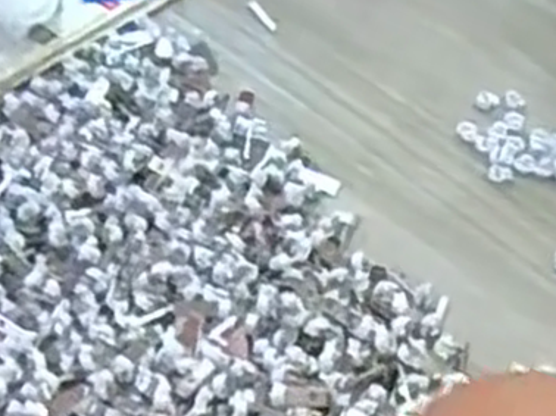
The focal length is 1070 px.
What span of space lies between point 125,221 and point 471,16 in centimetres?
21.1

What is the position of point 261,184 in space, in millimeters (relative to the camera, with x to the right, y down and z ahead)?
(-7, -10, 451)

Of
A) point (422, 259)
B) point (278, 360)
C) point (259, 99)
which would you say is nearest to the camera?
point (278, 360)

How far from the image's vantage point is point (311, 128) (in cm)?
47.7

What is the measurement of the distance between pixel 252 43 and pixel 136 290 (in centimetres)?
15.6

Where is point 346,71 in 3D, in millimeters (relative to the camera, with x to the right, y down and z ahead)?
(32, -64, 505)

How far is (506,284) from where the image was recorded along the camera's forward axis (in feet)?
1.425

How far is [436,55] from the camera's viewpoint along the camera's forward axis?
514mm

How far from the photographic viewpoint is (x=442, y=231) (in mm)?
450

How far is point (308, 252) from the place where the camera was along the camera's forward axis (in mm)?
429

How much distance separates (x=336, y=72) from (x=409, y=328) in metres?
0.145

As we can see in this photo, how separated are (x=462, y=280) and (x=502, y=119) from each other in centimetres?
9.3

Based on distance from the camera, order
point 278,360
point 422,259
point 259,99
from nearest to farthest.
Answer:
1. point 278,360
2. point 422,259
3. point 259,99

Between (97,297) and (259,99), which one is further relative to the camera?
(259,99)

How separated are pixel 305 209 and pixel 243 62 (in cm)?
9.3

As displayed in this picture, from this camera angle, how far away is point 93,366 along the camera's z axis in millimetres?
385

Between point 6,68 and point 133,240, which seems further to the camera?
point 6,68

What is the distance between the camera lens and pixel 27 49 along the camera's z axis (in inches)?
19.20

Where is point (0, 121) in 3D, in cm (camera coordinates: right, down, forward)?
(-12.1, -3.8, 46.0)

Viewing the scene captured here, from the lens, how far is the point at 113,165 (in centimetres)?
44.6

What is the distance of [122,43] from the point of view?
498 mm

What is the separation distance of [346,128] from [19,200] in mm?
148

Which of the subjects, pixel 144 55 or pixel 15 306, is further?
pixel 144 55
